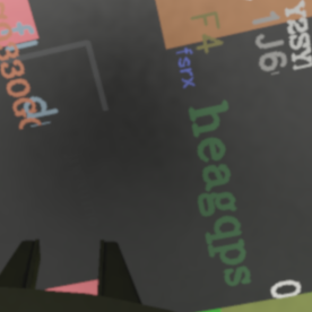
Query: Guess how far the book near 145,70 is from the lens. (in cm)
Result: 15.8 cm
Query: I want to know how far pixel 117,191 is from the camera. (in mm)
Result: 172 mm
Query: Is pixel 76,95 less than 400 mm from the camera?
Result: Yes
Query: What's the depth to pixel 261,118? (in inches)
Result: 6.5 in
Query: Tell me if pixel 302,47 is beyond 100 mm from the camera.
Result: Yes
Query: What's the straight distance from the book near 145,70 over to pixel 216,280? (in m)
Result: 0.067 m
